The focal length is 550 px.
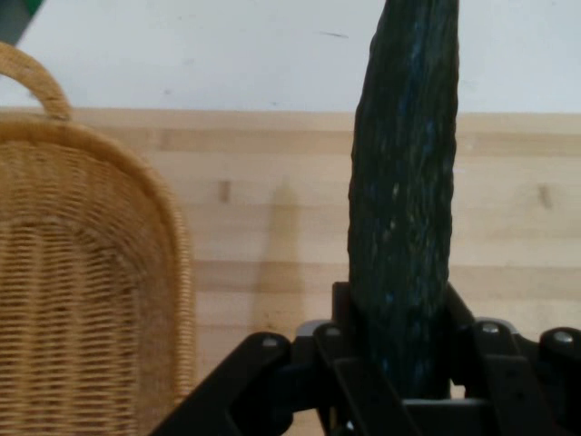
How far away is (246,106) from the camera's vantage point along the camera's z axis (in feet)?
1.604

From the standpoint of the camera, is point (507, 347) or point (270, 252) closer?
point (507, 347)

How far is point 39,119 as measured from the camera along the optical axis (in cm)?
37.0

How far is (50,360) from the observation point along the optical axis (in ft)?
1.183

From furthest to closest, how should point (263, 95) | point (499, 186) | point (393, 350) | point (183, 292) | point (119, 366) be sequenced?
point (263, 95) → point (499, 186) → point (119, 366) → point (183, 292) → point (393, 350)

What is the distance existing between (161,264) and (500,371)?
28.7 cm

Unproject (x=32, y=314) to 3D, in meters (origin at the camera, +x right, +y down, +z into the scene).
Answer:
(-0.175, 0.065, 0.375)

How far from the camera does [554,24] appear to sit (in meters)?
0.532

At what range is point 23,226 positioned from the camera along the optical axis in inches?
15.97

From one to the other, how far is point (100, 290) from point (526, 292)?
302 mm

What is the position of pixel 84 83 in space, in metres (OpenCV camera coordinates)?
(-0.188, -0.124, 0.506)

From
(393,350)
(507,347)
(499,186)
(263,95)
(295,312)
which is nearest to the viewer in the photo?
(507,347)

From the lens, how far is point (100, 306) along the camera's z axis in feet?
1.237

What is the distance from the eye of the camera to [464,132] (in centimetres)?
47.2

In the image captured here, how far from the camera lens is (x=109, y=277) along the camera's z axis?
0.387m

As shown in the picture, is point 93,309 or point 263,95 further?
point 263,95

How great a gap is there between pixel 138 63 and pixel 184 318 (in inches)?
11.98

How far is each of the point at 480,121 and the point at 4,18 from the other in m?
0.468

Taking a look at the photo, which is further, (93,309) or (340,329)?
(93,309)

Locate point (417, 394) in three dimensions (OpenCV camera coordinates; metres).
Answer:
(0.035, 0.049, 0.152)

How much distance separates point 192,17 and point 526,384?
1.690ft

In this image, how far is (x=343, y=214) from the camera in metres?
0.429
